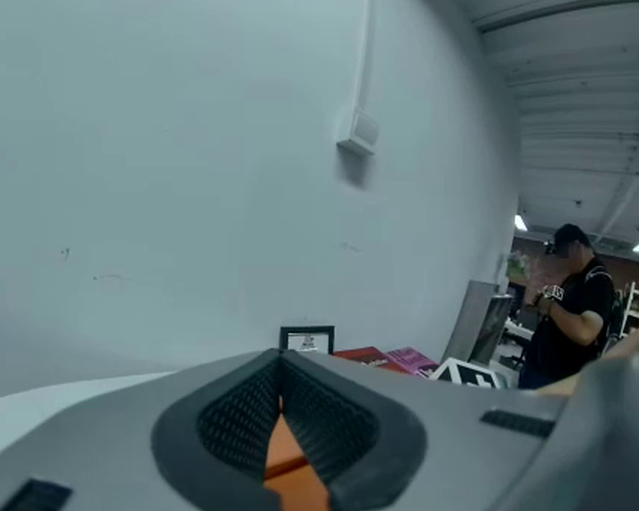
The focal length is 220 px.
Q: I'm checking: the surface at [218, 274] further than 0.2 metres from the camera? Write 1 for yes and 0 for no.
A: 1
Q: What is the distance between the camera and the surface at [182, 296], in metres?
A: 0.363 metres.
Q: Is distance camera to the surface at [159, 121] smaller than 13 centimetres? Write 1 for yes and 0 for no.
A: 0
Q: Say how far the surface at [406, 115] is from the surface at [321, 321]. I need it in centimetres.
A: That's roughly 63.9 centimetres.
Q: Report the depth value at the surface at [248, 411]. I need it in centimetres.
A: It's 7.5 centimetres away.
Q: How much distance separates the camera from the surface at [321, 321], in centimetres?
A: Close to 57.1 centimetres.
